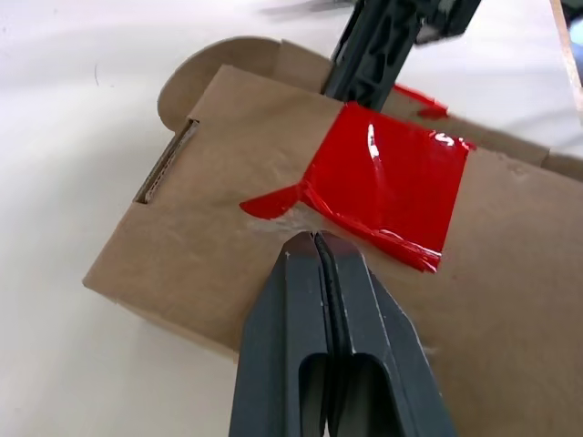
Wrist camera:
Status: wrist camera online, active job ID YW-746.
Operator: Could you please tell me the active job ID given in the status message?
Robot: The active job ID is YW-746.
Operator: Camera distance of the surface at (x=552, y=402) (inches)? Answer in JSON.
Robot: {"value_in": 3.3}
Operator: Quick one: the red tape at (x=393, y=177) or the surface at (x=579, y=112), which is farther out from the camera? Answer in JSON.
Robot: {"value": "surface at (x=579, y=112)"}
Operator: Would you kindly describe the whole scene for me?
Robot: A brown cardboard box with a shiny piece of red tape stuck on it rests on a pale surface. The dark jaws of a gripper reach in from the bottom edge, and another black mechanical-looking part is visible behind the box at the top.
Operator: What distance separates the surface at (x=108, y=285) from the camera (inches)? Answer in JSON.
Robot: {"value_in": 3.7}
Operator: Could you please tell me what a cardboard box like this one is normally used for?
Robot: It is normally used for storing, packing or shipping items.
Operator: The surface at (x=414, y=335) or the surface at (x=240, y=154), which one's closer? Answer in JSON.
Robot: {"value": "surface at (x=414, y=335)"}
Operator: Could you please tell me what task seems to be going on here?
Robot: A gripper seems to be handling a brown cardboard box that has red tape on it, perhaps to seal or open it.
